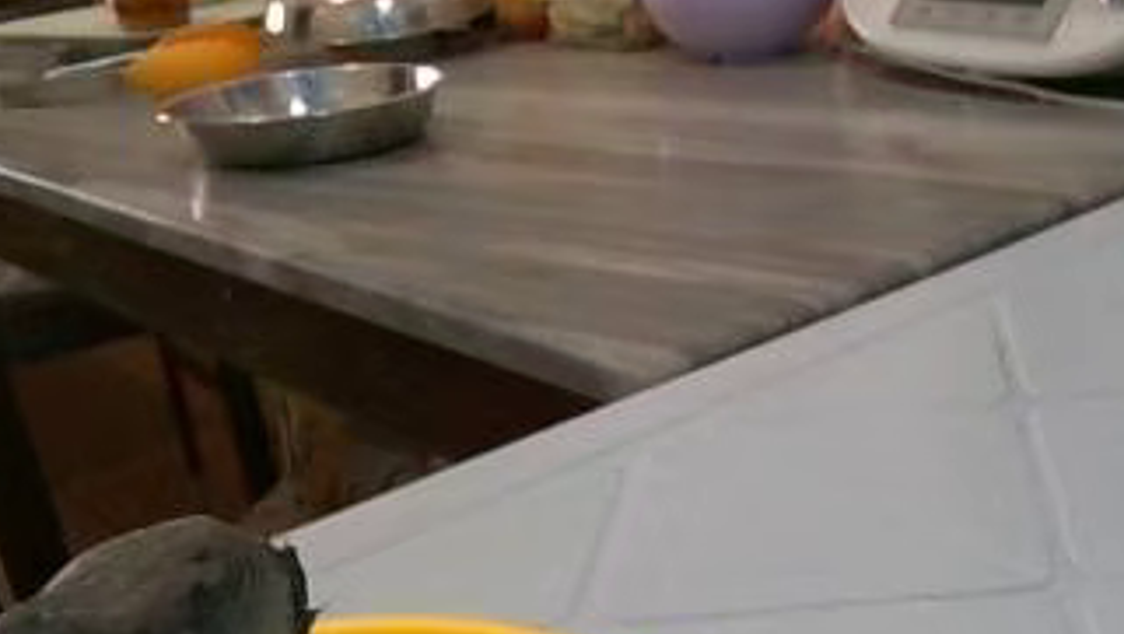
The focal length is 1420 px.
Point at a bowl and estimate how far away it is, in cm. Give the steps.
Pixel: (369, 103)
Edge pixels: (189, 133), (432, 98)
Span in the image = sqrt((432 - 189)**2 + (133 - 98)**2) = 246 px
Physical span ~ 13.3 cm
Depth = focal length * physical span / span in the image = 1420 * 13.3 / 246 = 76.8 cm
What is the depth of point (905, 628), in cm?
30.4
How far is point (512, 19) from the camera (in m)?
1.09
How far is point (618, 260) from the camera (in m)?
0.56
